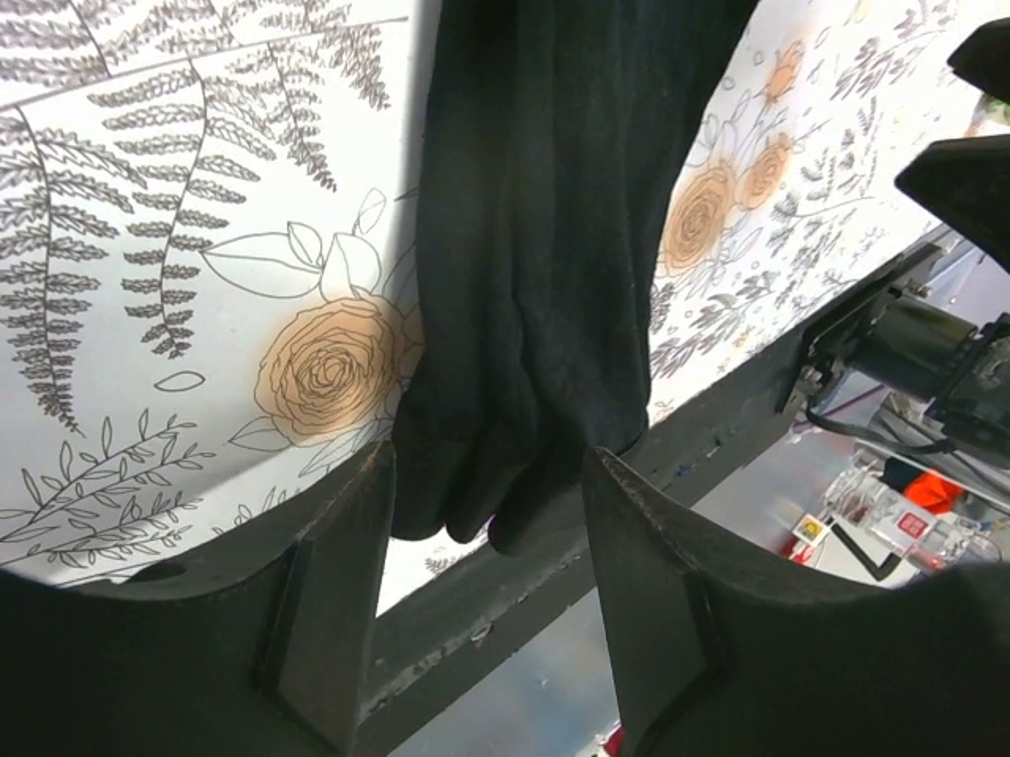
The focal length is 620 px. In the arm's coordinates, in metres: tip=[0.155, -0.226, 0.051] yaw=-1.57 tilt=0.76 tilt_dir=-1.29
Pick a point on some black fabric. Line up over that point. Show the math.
Black fabric: at (565, 103)
Going straight down, the gripper lands at: (431, 413)
Error right in the image ≈ 0.037 m
Error up in the image ≈ 0.071 m
Image right, in the arm's axes = (cos(yaw), sin(yaw)) = (cos(-1.57), sin(-1.57)) = (0.001, -1.000)
Image up, in the arm's axes = (-sin(yaw), cos(yaw)) = (1.000, 0.001)
Move = error right * image right + error up * image up = 0.037 * (0.001, -1.000) + 0.071 * (1.000, 0.001) = (0.071, -0.037) m
Target = tip + move = (0.155, -0.226) + (0.071, -0.037) = (0.226, -0.263) m
Length of the move = sqrt(0.071^2 + (-0.037)^2) = 0.080 m
Lined up before the move (within 0.02 m)? 0.080 >= 0.02, so no
